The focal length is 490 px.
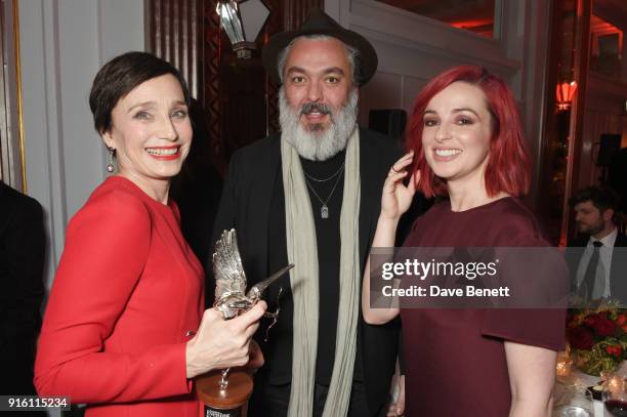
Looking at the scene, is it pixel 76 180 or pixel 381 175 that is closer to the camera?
pixel 381 175

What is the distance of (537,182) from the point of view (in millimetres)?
7680

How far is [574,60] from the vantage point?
787 centimetres

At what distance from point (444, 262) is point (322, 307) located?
0.73 meters

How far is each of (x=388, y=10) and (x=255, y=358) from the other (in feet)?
14.6

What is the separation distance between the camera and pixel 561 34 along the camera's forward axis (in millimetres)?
7762

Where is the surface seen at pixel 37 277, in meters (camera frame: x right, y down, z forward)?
(-1.41, 0.35, 2.50)

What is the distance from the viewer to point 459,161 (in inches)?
65.4

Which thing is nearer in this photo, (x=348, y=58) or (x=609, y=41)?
(x=348, y=58)

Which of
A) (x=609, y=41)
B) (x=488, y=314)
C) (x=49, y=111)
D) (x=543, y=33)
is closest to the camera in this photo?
(x=488, y=314)

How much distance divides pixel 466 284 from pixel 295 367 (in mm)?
912

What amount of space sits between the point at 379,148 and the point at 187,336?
148 cm

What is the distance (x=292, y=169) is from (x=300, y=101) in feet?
1.10

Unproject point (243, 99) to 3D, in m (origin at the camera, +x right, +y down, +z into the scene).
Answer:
(-0.53, -0.82, 3.69)

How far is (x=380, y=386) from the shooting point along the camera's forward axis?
2.19 m

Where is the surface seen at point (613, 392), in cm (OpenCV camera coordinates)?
(104, 64, 170)

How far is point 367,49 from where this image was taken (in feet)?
8.13

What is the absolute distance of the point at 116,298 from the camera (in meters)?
1.19

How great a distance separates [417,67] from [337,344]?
4.10m

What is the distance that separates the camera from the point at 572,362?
2254 millimetres

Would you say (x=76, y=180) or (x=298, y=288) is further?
(x=76, y=180)

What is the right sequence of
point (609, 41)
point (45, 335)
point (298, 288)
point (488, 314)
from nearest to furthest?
point (45, 335) < point (488, 314) < point (298, 288) < point (609, 41)

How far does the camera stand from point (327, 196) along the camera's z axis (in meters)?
2.41
